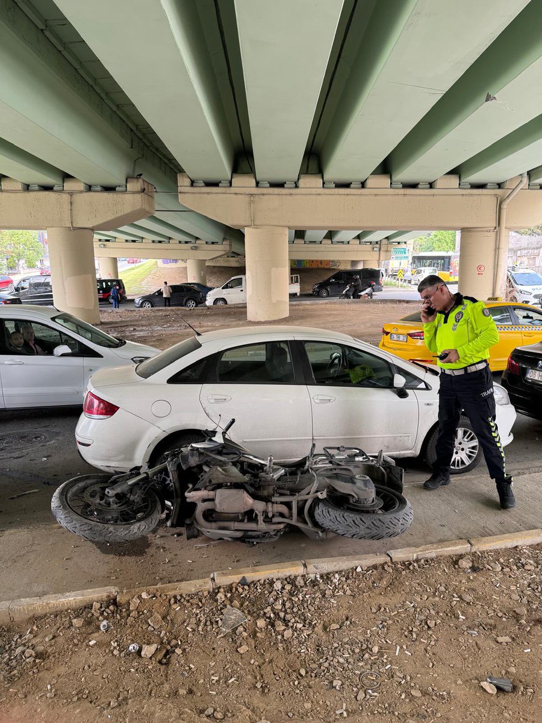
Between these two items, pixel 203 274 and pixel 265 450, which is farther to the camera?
pixel 203 274

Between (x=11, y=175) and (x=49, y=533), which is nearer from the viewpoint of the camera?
(x=49, y=533)

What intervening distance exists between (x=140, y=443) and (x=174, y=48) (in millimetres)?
6292

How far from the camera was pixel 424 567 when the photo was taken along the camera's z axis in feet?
10.1

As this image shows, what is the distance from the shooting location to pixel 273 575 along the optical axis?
9.69ft

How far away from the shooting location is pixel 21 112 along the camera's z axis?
9.16 metres

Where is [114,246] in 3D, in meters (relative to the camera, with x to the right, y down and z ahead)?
(-14.39, -10.58, 41.75)

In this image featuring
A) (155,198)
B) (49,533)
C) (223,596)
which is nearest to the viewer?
(223,596)

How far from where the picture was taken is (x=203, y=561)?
319 cm

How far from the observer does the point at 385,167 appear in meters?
15.7

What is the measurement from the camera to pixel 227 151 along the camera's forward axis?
45.6ft

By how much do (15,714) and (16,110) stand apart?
10.4 metres

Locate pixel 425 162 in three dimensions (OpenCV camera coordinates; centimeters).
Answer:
(451, -581, 1330)

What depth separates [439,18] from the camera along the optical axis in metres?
6.30

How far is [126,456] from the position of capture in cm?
395

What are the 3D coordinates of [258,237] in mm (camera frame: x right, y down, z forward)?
(-486, -4666, 17078)

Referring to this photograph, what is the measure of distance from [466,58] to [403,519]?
770 centimetres

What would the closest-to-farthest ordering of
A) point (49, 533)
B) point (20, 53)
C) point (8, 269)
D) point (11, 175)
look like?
point (49, 533)
point (20, 53)
point (11, 175)
point (8, 269)

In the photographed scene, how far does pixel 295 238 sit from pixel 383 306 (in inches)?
657

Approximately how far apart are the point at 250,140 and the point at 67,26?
704 centimetres

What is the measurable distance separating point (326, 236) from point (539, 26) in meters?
32.8

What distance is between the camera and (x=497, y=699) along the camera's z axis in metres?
2.12
